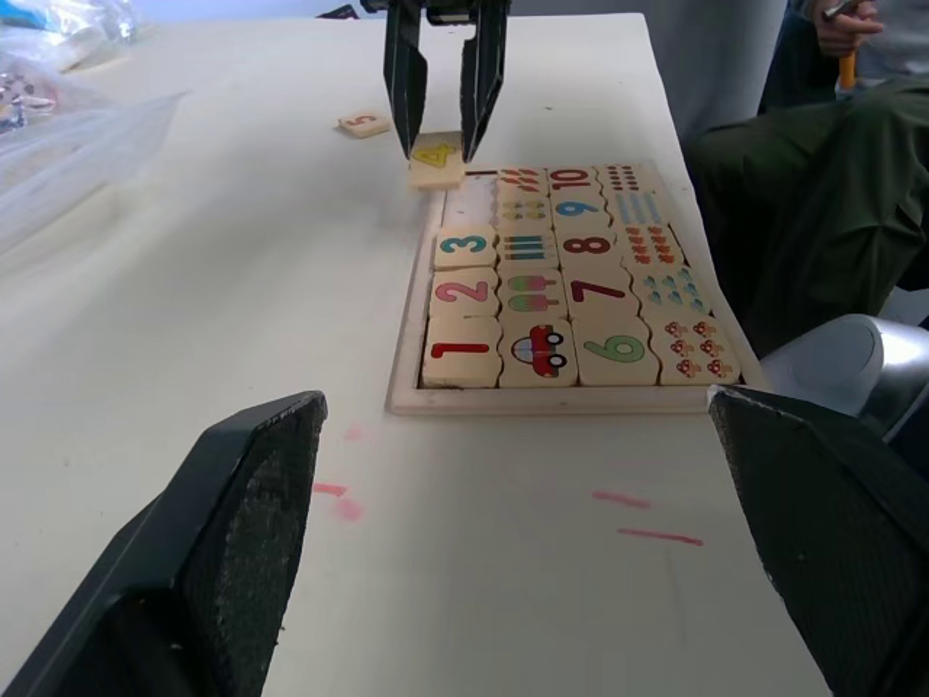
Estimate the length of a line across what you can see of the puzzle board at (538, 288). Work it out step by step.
Actual span ≈ 13.0 cm
Opposite edges: (410, 290), (718, 287)
Span in pixels = √((718 - 410)² + (290 - 287)²) = 308 px
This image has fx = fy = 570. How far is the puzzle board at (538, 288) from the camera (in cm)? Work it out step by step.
Distance = focal length · actual span / span in pixels = 570 · 13.0 / 308 = 24.1 cm
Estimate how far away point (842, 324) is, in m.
0.387
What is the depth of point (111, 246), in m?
0.297
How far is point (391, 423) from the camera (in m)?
0.193
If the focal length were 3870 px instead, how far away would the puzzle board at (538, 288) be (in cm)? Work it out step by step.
Distance = focal length · actual span / span in pixels = 3870 · 13.0 / 308 = 163.3 cm
